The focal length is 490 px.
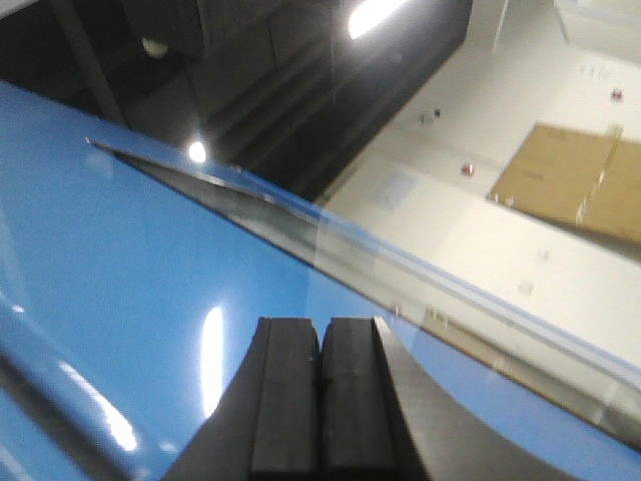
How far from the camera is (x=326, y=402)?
0.094 m

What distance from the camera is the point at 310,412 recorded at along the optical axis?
8.9 cm

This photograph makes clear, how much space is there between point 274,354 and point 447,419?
38 mm

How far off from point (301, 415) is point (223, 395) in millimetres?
17

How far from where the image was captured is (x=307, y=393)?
9.4cm

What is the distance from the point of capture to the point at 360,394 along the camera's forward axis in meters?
0.096

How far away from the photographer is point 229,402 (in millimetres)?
91

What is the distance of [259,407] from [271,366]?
12mm

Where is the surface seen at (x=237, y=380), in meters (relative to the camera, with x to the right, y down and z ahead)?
(-0.016, 0.031, 0.099)

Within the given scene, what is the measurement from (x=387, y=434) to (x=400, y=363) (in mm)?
17

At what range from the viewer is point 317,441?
0.271 feet

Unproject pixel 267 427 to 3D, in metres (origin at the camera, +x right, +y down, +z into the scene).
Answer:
(-0.009, 0.035, 0.085)

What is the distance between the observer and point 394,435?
0.086 meters

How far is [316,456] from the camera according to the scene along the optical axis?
0.079 metres

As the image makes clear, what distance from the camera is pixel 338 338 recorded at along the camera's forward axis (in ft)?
0.370

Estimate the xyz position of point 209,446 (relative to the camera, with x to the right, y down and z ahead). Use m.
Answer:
(-0.018, 0.036, 0.080)
